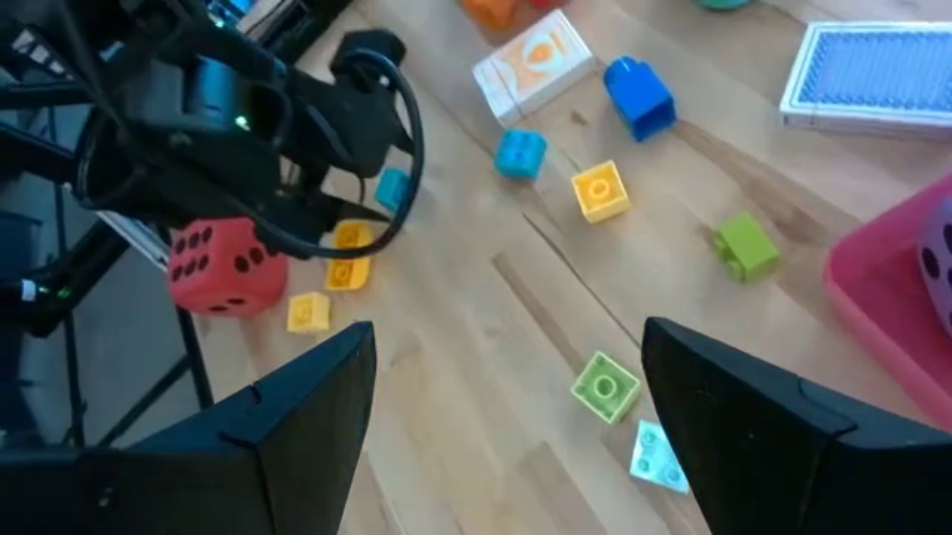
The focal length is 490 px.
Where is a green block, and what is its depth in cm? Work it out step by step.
Pixel: (606, 387)
Opposite edges: (583, 371), (630, 406)
Size in pixels = √((630 − 583)² + (406 − 371)²) = 59 px
Physical size ≈ 3.5 cm
Depth = focal length × physical size ÷ size in pixels = 490 × 3.5 ÷ 59 = 29.1 cm
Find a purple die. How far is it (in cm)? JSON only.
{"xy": [937, 232], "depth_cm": 22.3}
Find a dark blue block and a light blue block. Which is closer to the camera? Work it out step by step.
Dark blue block: pixel (643, 98), depth ≈ 33.5 cm
Light blue block: pixel (394, 179), depth ≈ 42.7 cm
Comparison: 33.5 < 42.7
Answer: dark blue block
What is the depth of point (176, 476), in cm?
4.4
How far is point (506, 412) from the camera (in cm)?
34.7
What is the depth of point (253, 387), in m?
0.07
